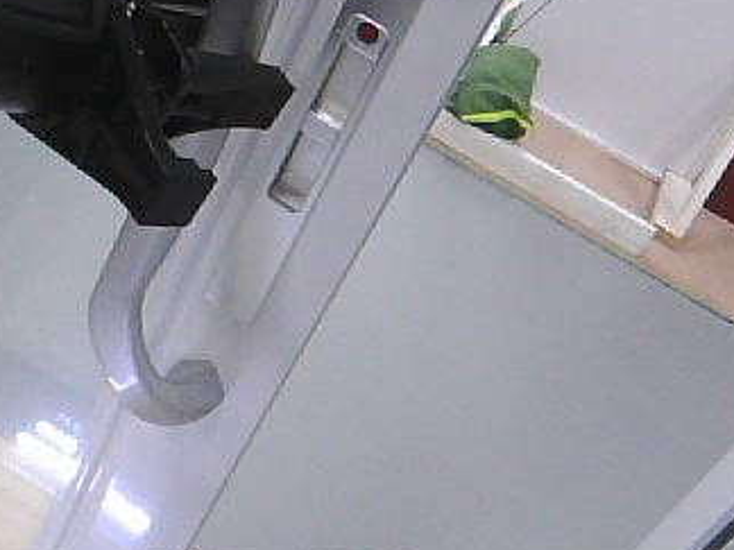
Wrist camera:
the surface at x=535, y=476 compared to the surface at x=202, y=329, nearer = the surface at x=202, y=329
3D dist the surface at x=510, y=261 to the handle @ x=123, y=320 = 210.7 centimetres
the handle @ x=123, y=320 depth (from camera) = 49.0 centimetres
the surface at x=658, y=277 minus the surface at x=374, y=202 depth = 231.5 centimetres
range to the surface at x=91, y=243 = 54.8 centimetres
range to the surface at x=41, y=381 = 57.5 centimetres
